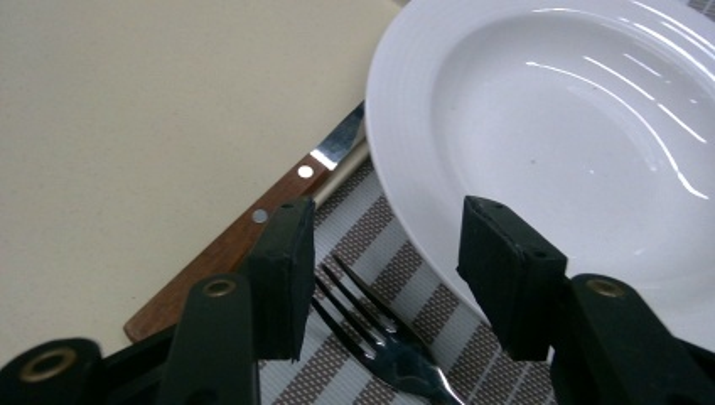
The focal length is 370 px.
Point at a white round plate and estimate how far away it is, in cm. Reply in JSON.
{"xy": [542, 97], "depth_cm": 19.3}
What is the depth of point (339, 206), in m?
0.166
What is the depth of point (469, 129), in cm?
18.0
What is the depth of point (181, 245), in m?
0.151
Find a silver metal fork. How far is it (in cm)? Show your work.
Pixel: (398, 360)
Opposite edges: (362, 364), (404, 323)
Span in the image = √((404 - 362)² + (364 - 323)²) = 59 px
Actual span ≈ 2.3 cm
Depth = focal length × actual span / span in the image = 370 × 2.3 / 59 = 14.4 cm
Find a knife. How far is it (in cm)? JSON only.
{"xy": [341, 149], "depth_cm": 16.8}
